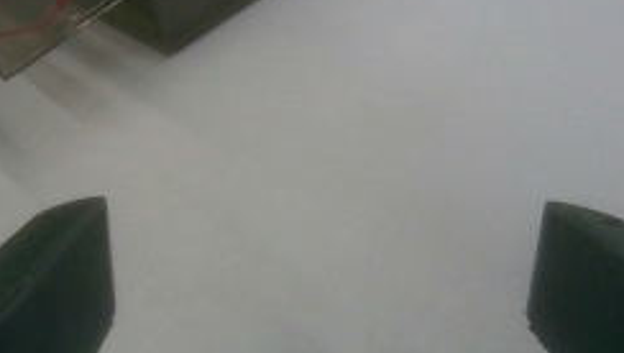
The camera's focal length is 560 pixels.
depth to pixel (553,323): 9.4 centimeters
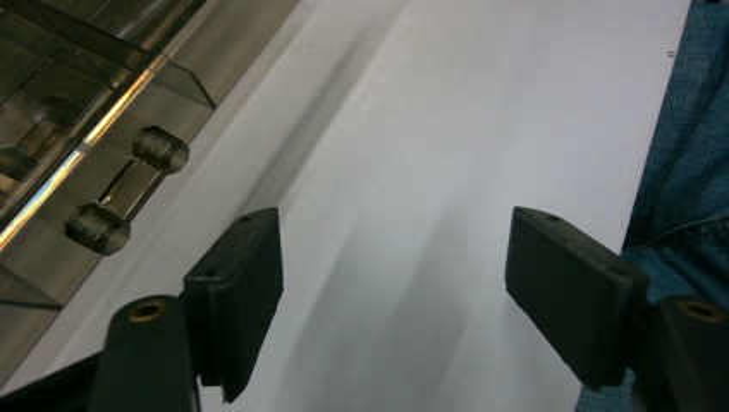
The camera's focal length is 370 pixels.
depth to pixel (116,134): 9.3 centimeters
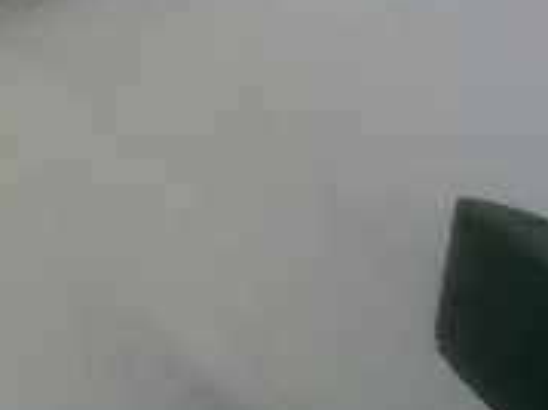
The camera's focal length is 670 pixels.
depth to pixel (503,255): 9.1 centimeters
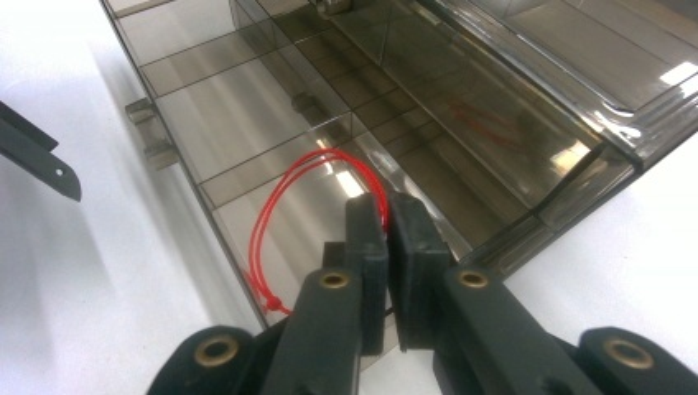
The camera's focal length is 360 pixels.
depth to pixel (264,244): 16.7 centimeters
